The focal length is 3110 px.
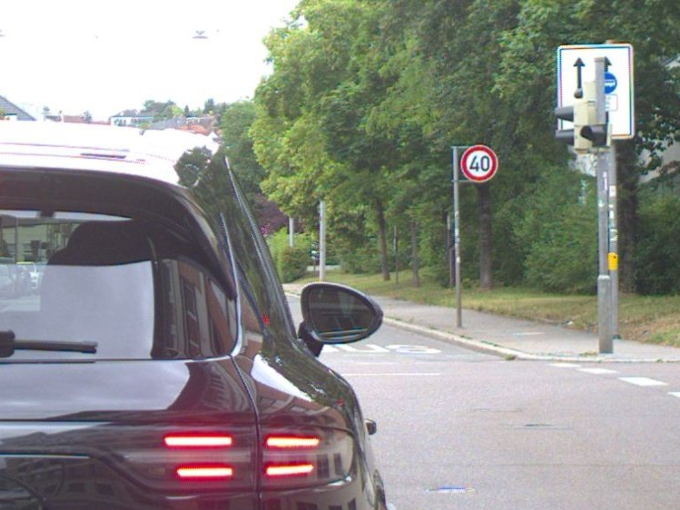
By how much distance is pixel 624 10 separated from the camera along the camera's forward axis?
144 feet

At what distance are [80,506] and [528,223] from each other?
71.2 metres

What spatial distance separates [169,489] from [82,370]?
264mm

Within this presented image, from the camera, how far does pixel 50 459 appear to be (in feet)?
17.4

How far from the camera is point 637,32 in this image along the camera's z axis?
45.2 m

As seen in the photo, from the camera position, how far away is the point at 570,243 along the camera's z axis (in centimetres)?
7190

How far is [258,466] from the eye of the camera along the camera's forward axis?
5457 millimetres

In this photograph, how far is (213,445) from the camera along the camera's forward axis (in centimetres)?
544

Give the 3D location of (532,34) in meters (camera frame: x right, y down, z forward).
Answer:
(3.22, -3.68, 52.19)

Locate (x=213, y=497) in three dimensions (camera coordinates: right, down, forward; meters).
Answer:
(-0.22, 0.42, 5.42)

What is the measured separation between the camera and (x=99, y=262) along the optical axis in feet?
17.7

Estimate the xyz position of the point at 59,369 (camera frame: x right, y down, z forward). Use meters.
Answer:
(-0.49, 0.20, 5.45)

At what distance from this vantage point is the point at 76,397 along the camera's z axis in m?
5.37

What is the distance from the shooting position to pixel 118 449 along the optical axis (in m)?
5.32
